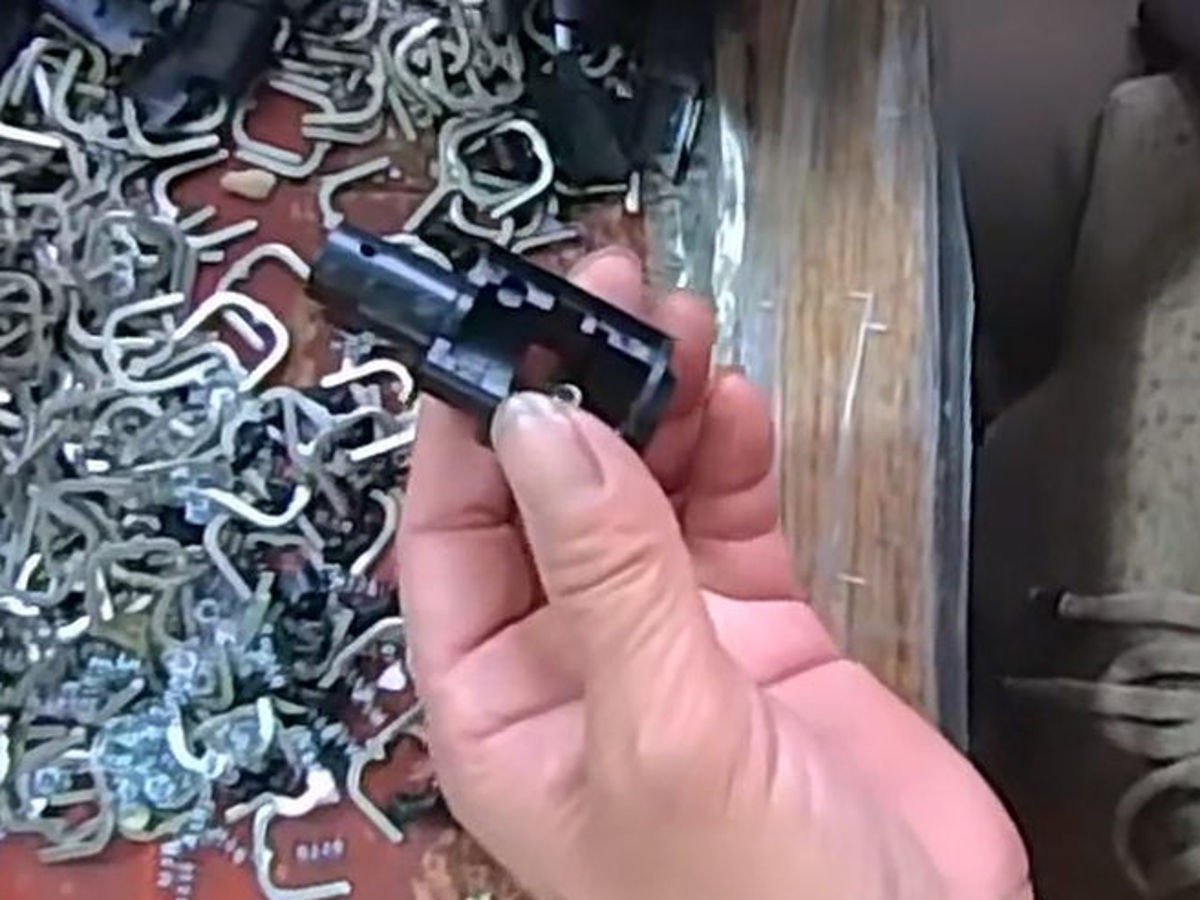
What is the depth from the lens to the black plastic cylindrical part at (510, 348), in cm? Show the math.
Edge pixels: (317, 250), (661, 422)
True size across the line of sight ≈ 5.6 cm
Apparent size = √((661 - 317)² + (422 - 250)²) = 385 px
Focal length ≈ 1410 px
Depth = focal length × true size / apparent size = 1410 × 5.6 / 385 = 20.5 cm
